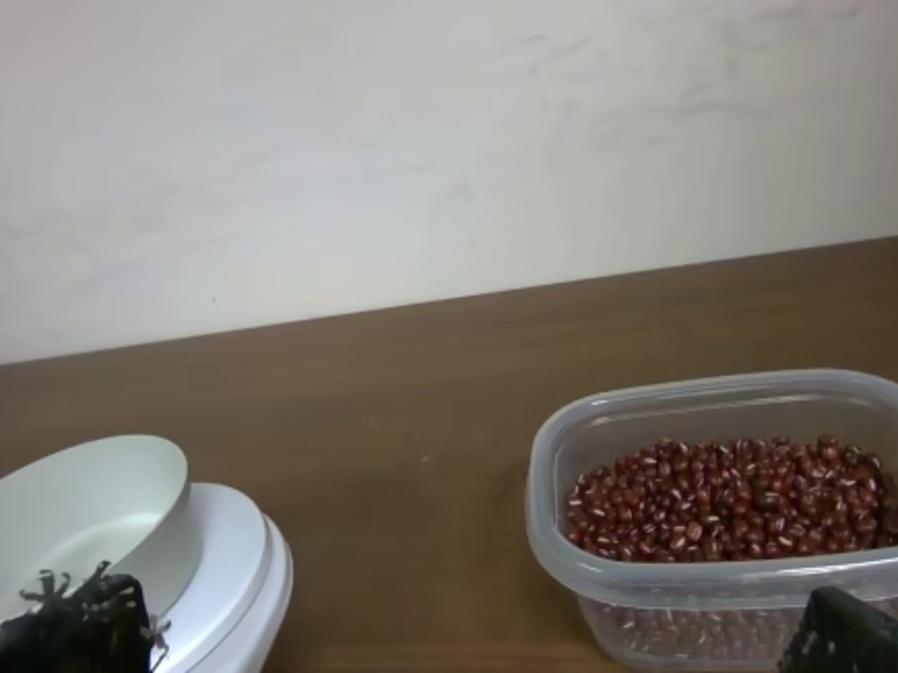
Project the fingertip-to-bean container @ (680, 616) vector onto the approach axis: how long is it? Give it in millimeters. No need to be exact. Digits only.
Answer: 102
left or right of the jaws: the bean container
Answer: right
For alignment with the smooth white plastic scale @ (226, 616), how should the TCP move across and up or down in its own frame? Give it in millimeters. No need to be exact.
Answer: 109 to the left, 143 down
